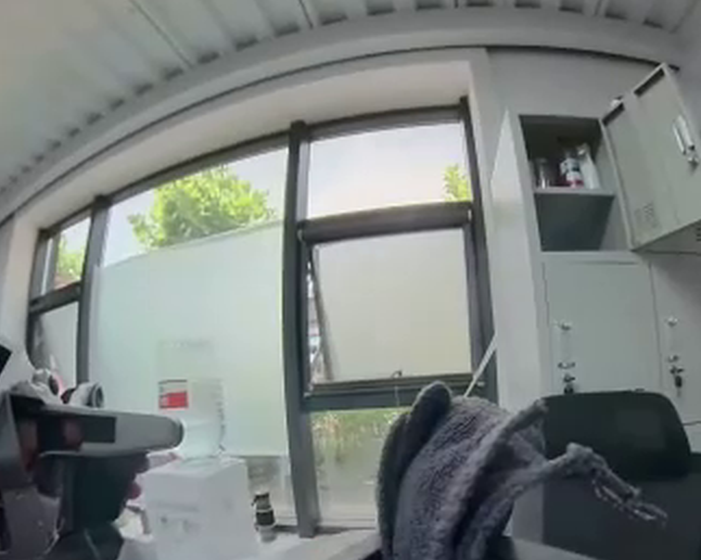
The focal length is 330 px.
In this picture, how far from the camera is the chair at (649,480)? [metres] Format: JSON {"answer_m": 0.378}
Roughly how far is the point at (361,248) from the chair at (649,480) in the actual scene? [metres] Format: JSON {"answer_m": 1.575}
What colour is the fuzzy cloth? The fuzzy cloth is dark grey.
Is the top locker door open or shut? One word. Open
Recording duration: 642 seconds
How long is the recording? The recording is 642 seconds long.
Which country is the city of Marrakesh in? Morocco
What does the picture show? A room with large dark-framed windows, metal lockers on the right, a fuzzy cloth in front and part of a gripper on the left.
